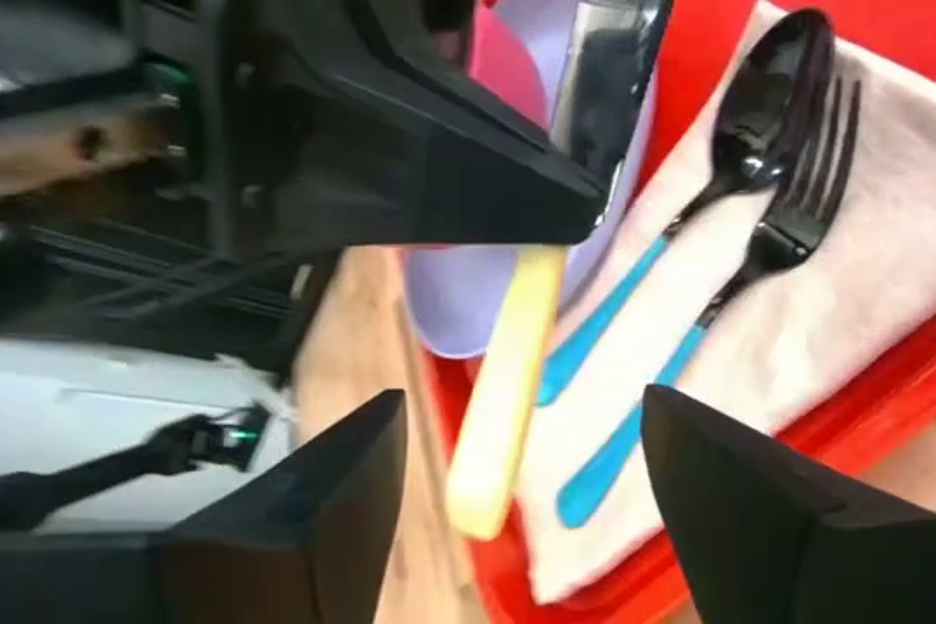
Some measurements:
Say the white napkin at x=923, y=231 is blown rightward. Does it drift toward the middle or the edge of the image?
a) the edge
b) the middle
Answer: a)
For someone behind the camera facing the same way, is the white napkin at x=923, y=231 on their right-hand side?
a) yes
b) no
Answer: a)
